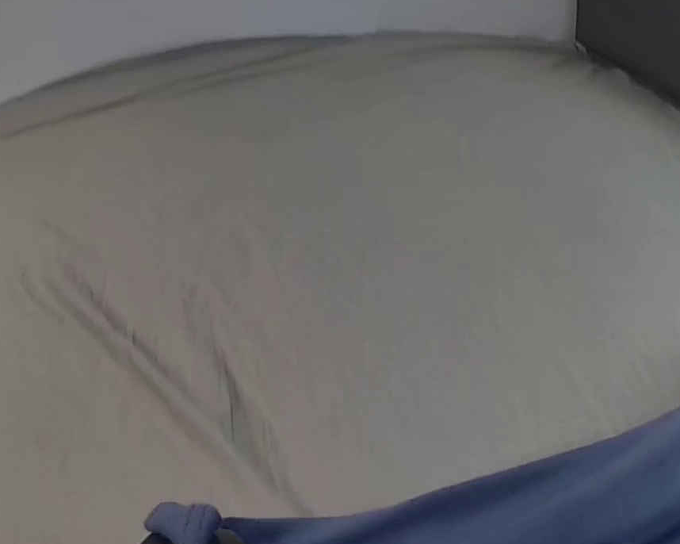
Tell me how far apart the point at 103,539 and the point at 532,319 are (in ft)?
1.228

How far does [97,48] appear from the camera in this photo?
99.6 cm

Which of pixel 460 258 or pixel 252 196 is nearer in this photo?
pixel 460 258

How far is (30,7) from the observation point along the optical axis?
0.855 meters

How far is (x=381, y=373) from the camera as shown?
32.9 centimetres

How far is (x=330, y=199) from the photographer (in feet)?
1.666

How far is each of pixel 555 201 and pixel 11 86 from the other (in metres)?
1.284

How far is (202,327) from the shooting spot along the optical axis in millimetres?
353

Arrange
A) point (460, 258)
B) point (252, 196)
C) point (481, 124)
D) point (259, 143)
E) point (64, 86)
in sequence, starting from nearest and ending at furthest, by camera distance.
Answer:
point (460, 258) < point (252, 196) < point (259, 143) < point (481, 124) < point (64, 86)

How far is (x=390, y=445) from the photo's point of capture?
0.284m

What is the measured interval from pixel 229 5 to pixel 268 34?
132 millimetres

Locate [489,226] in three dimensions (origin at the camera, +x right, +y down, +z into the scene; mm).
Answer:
(163, -51, 482)

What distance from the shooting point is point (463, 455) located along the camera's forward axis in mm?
281

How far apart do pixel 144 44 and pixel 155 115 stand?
0.481 metres

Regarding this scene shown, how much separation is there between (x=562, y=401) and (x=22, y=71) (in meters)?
1.347

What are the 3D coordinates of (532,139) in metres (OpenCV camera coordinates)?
(0.312, -0.209, 0.675)

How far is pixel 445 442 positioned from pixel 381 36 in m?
1.171

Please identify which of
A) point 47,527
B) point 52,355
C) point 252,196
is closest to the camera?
point 47,527

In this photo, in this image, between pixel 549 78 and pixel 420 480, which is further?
pixel 549 78

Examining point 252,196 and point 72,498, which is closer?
point 72,498

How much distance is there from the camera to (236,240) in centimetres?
44.4

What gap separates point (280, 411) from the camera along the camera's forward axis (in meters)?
0.298

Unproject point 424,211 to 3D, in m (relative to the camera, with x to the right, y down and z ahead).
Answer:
(0.094, -0.066, 0.496)
